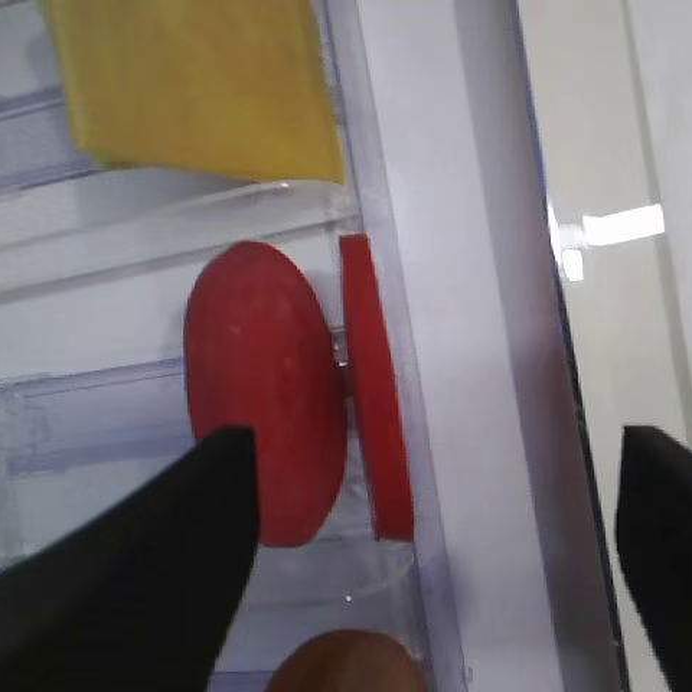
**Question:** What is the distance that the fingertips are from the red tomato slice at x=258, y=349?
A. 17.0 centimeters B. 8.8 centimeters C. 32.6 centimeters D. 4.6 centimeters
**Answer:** B

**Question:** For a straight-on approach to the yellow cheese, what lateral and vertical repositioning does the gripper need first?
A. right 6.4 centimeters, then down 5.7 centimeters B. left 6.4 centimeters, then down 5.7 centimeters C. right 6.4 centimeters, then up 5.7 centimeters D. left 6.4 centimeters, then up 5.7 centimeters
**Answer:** D

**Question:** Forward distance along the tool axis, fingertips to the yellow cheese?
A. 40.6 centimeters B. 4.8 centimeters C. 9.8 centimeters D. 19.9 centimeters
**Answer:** C

